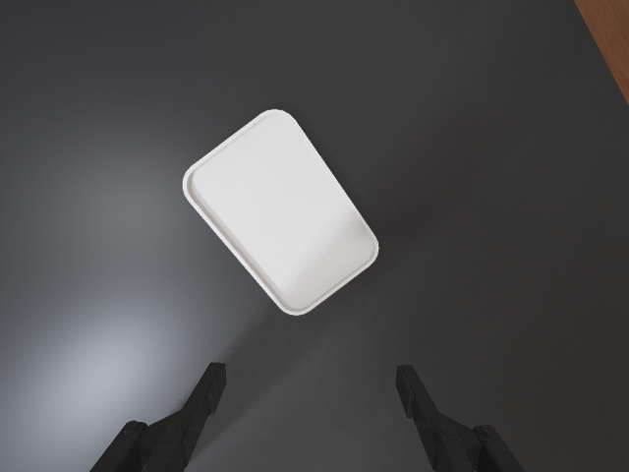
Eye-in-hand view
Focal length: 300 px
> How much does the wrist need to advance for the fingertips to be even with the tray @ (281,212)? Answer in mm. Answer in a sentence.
The axial distance from the jaws to the tray @ (281,212) is 264 millimetres.
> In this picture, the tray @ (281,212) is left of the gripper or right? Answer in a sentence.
The tray @ (281,212) is positioned to the gripper's left.
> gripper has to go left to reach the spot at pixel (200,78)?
yes
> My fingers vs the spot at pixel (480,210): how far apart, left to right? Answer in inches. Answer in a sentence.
The lateral offset of the spot at pixel (480,210) from the gripper fingertips is 9.6 inches right.
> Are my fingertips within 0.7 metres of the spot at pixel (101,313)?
yes
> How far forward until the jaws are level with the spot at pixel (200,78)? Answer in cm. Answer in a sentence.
The forward offset of the spot at pixel (200,78) from the gripper's fingertips along the gripper's pointing direction is 26.2 centimetres.
